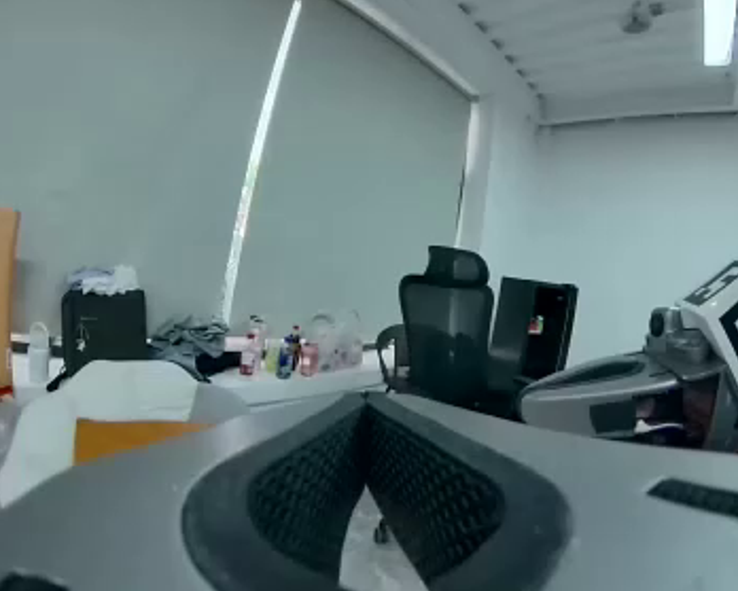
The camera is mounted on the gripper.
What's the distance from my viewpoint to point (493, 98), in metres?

Point (493, 98) sits about 2.325 m away.

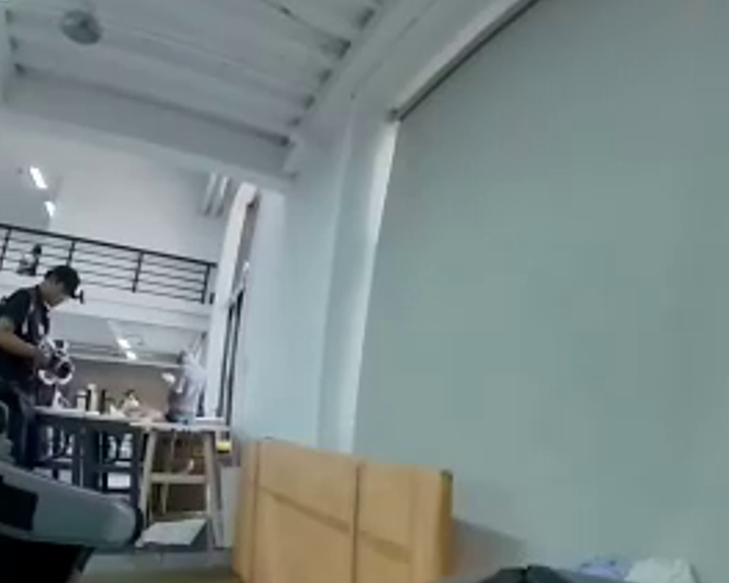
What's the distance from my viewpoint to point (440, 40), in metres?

Point (440, 40) sits about 1.658 m away.

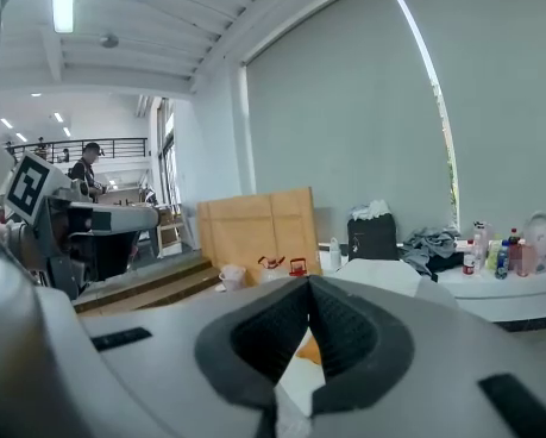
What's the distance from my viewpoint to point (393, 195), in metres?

Point (393, 195) sits about 1.019 m away.

